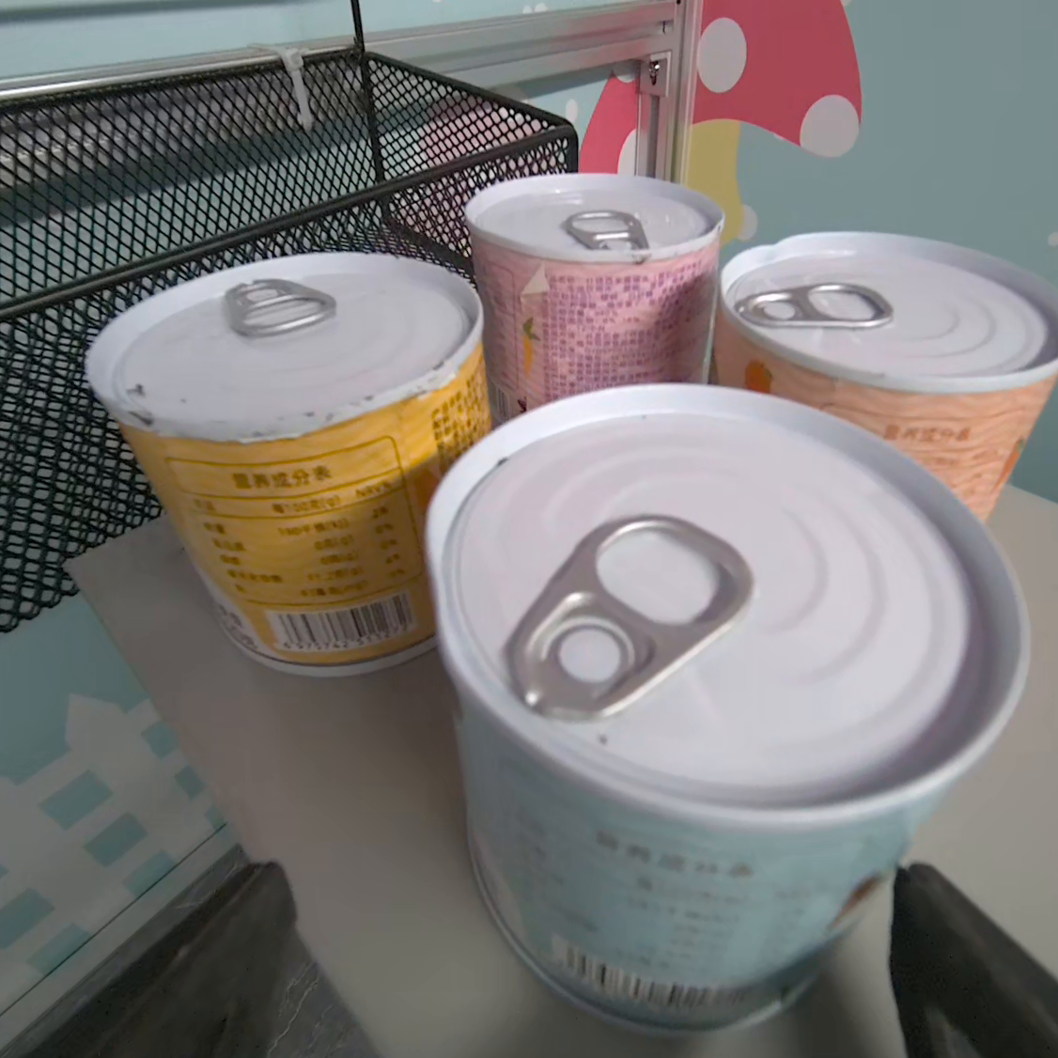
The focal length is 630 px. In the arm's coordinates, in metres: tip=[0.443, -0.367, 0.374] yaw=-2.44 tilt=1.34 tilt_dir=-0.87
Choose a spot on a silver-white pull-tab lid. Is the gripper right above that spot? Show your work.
Silver-white pull-tab lid: at (649, 647)
Spot straight below the gripper: (577, 908)
Error right in the image ≈ 0.010 m
Error up in the image ≈ 0.007 m
Image right, in the arm's axes = (cos(yaw), sin(yaw)) = (cos(-2.44), sin(-2.44)) = (-0.764, -0.645)
Image up, in the arm's axes = (-sin(yaw), cos(yaw)) = (0.645, -0.764)
Move = error right * image right + error up * image up = 0.010 * (-0.764, -0.645) + 0.007 * (0.645, -0.764) = (-0.003, -0.012) m
Target = tip + move = (0.443, -0.367) + (-0.003, -0.012) = (0.440, -0.379) m
Length of the move = sqrt((-0.003)^2 + (-0.012)^2) = 0.012 m
Lined up (within 0.02 m)? 0.012 < 0.02, so yes
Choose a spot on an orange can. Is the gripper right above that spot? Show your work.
Orange can: at (894, 331)
Spot straight below the gripper: (577, 908)
Error right in the image ≈ 0.069 m
Error up in the image ≈ 0.088 m
Image right, in the arm's axes = (cos(yaw), sin(yaw)) = (cos(-2.44), sin(-2.44)) = (-0.764, -0.645)
Image up, in the arm's axes = (-sin(yaw), cos(yaw)) = (0.645, -0.764)
Move = error right * image right + error up * image up = 0.069 * (-0.764, -0.645) + 0.088 * (0.645, -0.764) = (0.004, -0.112) m
Target = tip + move = (0.443, -0.367) + (0.004, -0.112) = (0.447, -0.479) m
Length of the move = sqrt(0.004^2 + (-0.112)^2) = 0.112 m
Lined up (within 0.02 m)? 0.112 >= 0.02, so no
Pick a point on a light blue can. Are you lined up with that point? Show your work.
Light blue can: at (737, 624)
Spot straight below the gripper: (577, 908)
Error right in the image ≈ 0.020 m
Error up in the image ≈ 0.011 m
Image right, in the arm's axes = (cos(yaw), sin(yaw)) = (cos(-2.44), sin(-2.44)) = (-0.764, -0.645)
Image up, in the arm's axes = (-sin(yaw), cos(yaw)) = (0.645, -0.764)
Move = error right * image right + error up * image up = 0.020 * (-0.764, -0.645) + 0.011 * (0.645, -0.764) = (-0.008, -0.021) m
Target = tip + move = (0.443, -0.367) + (-0.008, -0.021) = (0.435, -0.388) m
Length of the move = sqrt((-0.008)^2 + (-0.021)^2) = 0.022 m
Lined up (within 0.02 m)? 0.022 >= 0.02, so no
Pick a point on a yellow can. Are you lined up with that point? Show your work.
Yellow can: at (292, 389)
Spot straight below the gripper: (577, 908)
Error right in the image ≈ -0.049 m
Error up in the image ≈ 0.064 m
Image right, in the arm's axes = (cos(yaw), sin(yaw)) = (cos(-2.44), sin(-2.44)) = (-0.764, -0.645)
Image up, in the arm's axes = (-sin(yaw), cos(yaw)) = (0.645, -0.764)
Move = error right * image right + error up * image up = -0.049 * (-0.764, -0.645) + 0.064 * (0.645, -0.764) = (0.079, -0.017) m
Target = tip + move = (0.443, -0.367) + (0.079, -0.017) = (0.522, -0.384) m
Length of the move = sqrt(0.079^2 + (-0.017)^2) = 0.081 m
Lined up (within 0.02 m)? 0.081 >= 0.02, so no
